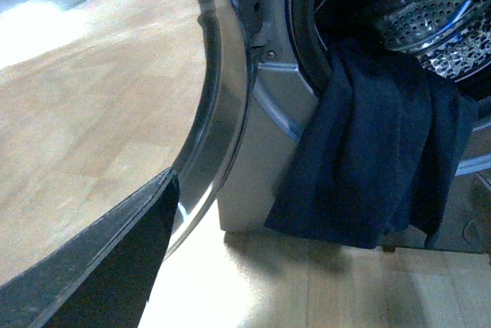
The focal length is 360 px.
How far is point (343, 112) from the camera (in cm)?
47.8
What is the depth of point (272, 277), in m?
0.609
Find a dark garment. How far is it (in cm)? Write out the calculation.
Pixel: (387, 134)
Endpoints: (305, 128), (450, 184)
Apparent size = sqrt((450 - 305)**2 + (184 - 128)**2) = 155 px
True size ~ 20.7 cm
Distance from the camera = focal length * true size / apparent size = 360 * 20.7 / 155 = 48.1 cm
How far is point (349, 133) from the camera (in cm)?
47.7
